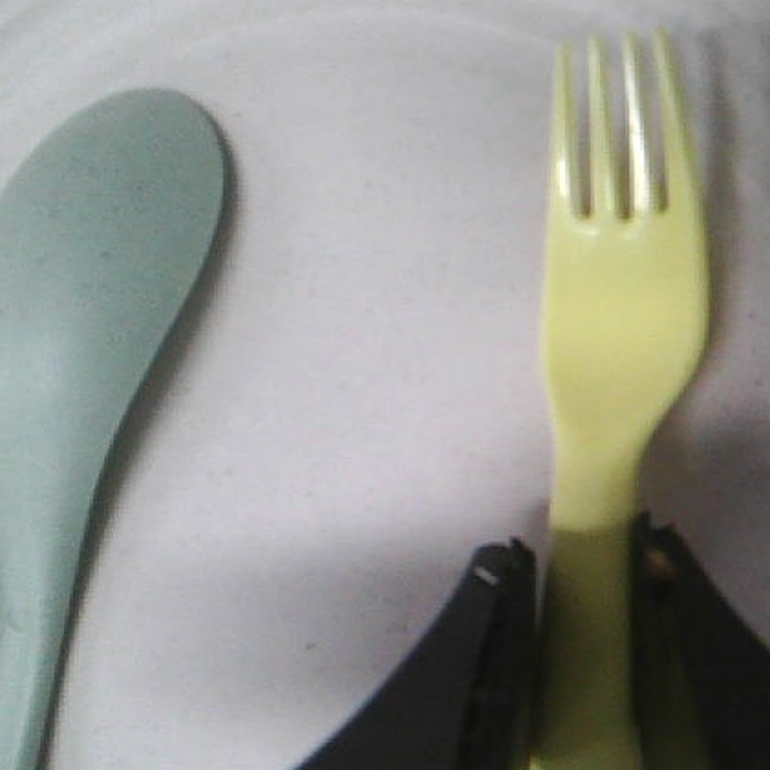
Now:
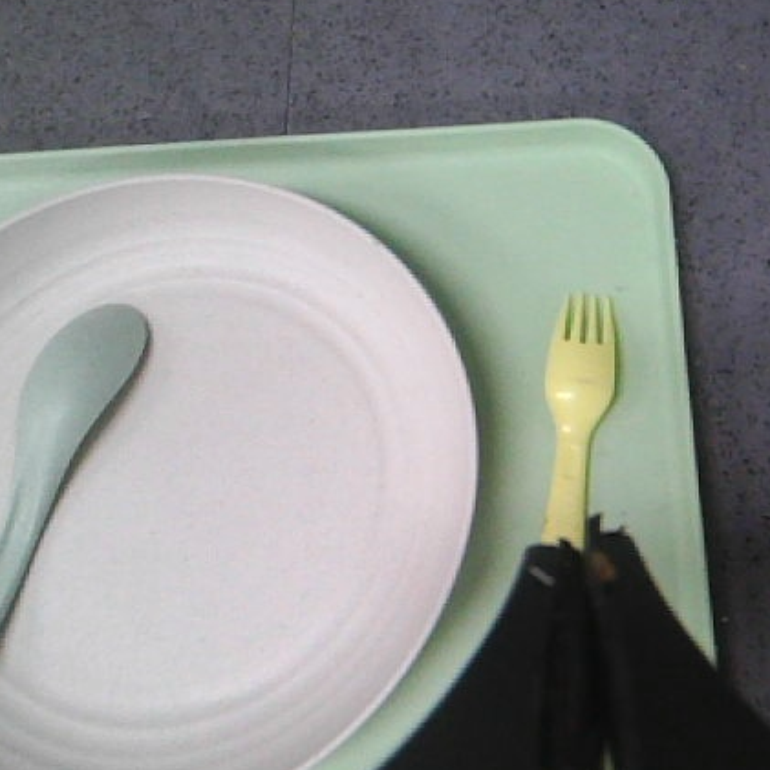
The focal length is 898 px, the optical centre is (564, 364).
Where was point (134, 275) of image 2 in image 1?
[170, 13]
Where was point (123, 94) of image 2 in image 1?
out of view
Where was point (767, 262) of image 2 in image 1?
out of view
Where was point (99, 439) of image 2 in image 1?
[156, 430]
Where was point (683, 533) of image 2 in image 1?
out of view
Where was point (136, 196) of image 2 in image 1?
out of view
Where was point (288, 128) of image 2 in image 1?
out of view
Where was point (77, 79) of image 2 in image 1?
out of view
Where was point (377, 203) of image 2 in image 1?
out of view
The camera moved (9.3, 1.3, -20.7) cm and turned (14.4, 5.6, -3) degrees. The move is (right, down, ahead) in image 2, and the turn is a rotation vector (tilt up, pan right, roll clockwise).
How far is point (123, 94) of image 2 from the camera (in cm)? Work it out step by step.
In image 1: out of view, so can't triangulate
Depth by eye ≈ 38.6 cm
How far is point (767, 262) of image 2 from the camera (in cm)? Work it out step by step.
In image 1: out of view, so can't triangulate
Depth by eye ≈ 35.3 cm
